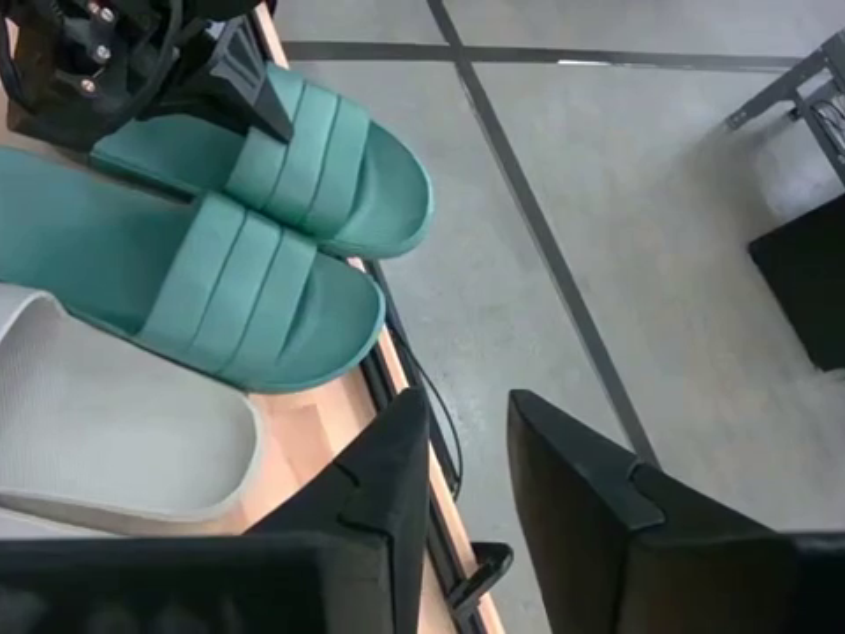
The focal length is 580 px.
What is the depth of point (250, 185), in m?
0.342
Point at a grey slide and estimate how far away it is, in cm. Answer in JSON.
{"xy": [32, 416], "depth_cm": 28.8}
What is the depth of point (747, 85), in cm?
287.0
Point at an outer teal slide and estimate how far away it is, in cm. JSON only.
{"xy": [205, 282], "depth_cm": 31.9}
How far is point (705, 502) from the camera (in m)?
0.064
